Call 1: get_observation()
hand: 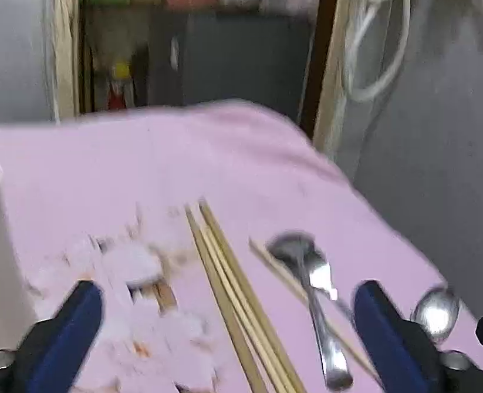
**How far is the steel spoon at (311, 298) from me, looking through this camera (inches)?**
10

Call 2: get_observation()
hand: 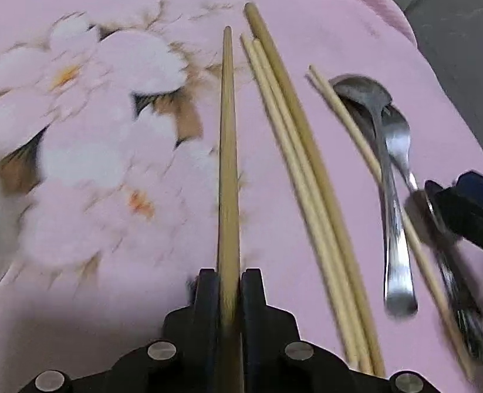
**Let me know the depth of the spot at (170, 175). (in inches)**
5

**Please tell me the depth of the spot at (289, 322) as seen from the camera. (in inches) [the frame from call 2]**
4

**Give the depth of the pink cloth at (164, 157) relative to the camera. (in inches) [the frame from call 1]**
16

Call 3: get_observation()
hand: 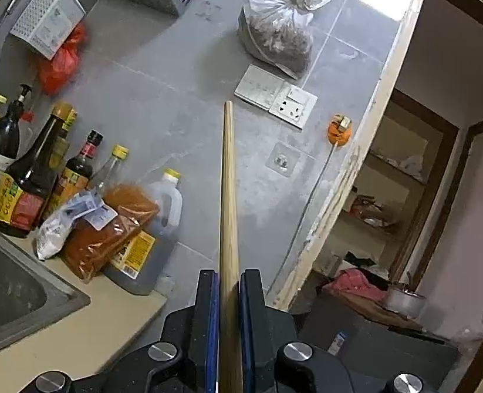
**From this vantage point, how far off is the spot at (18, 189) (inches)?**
22

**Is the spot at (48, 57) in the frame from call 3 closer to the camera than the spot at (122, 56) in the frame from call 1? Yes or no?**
yes

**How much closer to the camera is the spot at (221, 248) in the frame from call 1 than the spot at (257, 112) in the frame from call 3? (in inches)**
19

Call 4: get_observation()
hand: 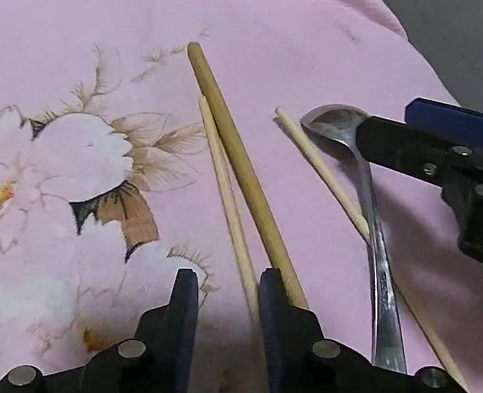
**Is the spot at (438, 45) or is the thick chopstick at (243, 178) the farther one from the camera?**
spot at (438, 45)

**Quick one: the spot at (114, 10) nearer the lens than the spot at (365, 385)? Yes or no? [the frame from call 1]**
no

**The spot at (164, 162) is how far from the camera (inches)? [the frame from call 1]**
15

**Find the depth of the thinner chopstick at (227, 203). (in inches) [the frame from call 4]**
6

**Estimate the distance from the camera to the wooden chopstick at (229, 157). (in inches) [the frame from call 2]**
6

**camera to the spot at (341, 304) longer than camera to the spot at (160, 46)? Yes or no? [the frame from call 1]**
no

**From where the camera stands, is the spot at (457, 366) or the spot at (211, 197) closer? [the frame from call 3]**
spot at (211, 197)

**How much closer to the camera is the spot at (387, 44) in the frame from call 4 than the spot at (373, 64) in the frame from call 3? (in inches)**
22

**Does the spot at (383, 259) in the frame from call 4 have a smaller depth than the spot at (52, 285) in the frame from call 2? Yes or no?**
no

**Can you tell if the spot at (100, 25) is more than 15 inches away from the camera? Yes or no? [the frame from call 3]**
yes

